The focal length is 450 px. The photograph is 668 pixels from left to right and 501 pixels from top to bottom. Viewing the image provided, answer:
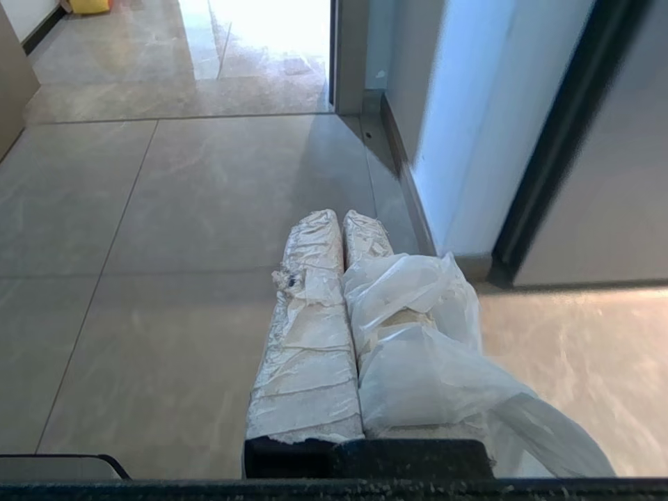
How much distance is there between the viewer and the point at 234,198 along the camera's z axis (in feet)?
3.680

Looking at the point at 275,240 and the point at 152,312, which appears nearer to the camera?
the point at 152,312

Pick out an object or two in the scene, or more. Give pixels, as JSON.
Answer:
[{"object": "trash bag", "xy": [418, 348]}]

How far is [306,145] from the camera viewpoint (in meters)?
1.281

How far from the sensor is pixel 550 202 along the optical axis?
2.522ft

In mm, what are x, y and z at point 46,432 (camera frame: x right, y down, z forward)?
(-482, 305, 711)

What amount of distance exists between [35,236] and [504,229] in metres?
1.039

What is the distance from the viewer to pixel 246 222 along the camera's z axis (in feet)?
3.489

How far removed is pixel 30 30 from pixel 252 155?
1249 mm

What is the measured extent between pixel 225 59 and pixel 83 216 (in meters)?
0.885

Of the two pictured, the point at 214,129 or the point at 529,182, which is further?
the point at 214,129

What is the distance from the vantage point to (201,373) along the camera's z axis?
0.796 meters

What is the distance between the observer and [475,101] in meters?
0.715

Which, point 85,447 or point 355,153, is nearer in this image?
point 85,447

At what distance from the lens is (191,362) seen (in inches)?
31.82

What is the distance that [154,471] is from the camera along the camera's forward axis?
68.2cm

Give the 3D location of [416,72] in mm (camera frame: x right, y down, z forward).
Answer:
(183, -404, 1031)

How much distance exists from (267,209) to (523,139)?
59.6 centimetres
